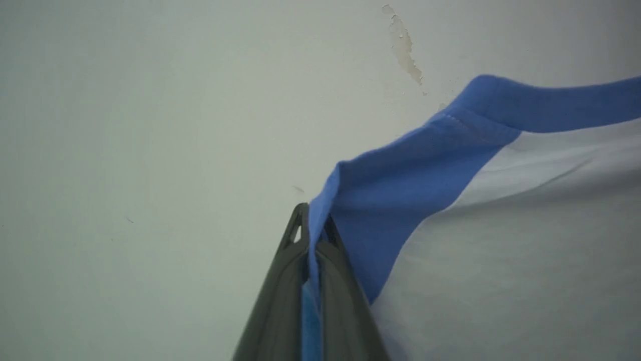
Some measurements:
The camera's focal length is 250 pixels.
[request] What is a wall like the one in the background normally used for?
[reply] Enclosing or dividing a room
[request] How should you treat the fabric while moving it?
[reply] Keep a steady grip and move it slowly so it doesn't slip or snag.
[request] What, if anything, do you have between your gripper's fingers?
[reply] You are pinching the edge of a blue and white piece of fabric.
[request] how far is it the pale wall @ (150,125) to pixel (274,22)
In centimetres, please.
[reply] 19.3 centimetres
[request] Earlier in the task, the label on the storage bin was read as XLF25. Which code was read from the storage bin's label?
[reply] XLF25
